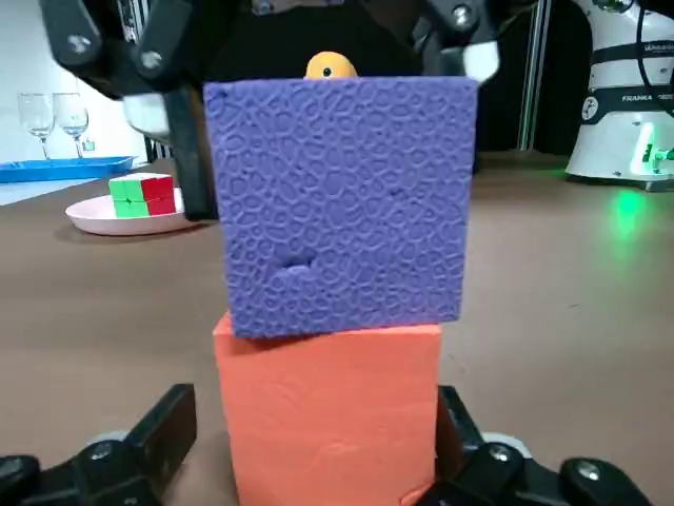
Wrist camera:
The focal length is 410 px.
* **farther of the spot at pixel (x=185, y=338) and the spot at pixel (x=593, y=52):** the spot at pixel (x=593, y=52)
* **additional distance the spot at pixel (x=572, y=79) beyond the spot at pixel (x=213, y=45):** 95.9 cm
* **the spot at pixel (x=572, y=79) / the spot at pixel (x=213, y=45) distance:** 124.9 cm
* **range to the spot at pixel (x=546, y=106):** 122.7 cm
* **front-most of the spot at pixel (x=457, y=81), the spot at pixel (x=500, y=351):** the spot at pixel (x=457, y=81)
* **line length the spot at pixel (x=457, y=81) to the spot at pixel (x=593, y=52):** 75.7 cm
